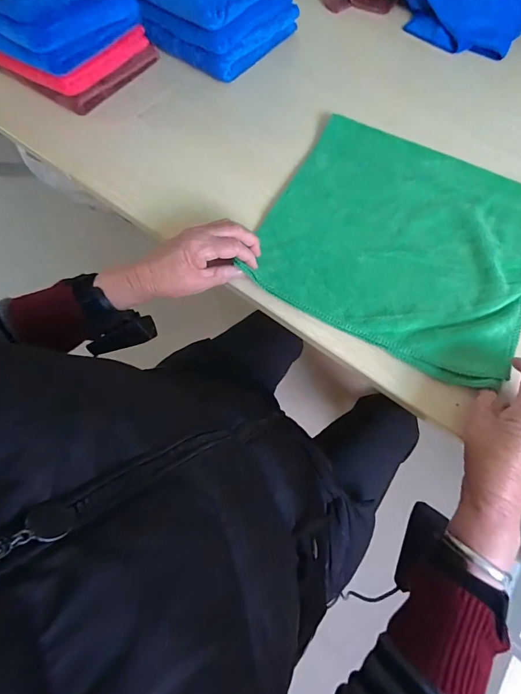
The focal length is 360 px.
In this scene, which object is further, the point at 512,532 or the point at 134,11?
the point at 134,11

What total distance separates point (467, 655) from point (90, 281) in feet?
1.461

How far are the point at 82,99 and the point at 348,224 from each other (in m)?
0.430

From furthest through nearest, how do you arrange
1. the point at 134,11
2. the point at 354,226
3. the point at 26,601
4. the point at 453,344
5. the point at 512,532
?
the point at 134,11
the point at 354,226
the point at 453,344
the point at 512,532
the point at 26,601

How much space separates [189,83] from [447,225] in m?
0.468

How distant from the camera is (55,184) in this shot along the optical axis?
4.359ft

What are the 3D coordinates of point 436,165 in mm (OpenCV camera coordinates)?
(254, -264, 445)

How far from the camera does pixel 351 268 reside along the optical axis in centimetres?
41.5

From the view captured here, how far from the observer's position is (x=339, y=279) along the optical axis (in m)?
0.413

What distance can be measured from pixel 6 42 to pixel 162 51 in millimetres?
209

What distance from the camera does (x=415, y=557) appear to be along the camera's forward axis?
336mm

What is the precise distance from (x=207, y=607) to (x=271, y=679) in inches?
2.16

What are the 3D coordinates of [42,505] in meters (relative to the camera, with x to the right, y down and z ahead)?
(-0.085, 0.061, 0.174)

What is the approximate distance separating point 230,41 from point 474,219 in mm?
434

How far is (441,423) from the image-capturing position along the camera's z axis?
364 millimetres

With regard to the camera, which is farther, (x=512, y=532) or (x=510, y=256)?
(x=510, y=256)

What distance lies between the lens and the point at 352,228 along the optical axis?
0.426 m

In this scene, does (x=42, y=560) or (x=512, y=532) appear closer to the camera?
(x=42, y=560)

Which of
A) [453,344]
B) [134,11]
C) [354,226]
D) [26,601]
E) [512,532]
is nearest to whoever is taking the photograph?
[26,601]

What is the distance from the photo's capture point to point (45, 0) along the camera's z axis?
1.386 feet

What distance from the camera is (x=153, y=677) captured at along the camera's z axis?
148 millimetres

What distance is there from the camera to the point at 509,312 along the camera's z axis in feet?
1.223

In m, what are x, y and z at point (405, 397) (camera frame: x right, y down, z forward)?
(0.162, 0.049, 0.380)
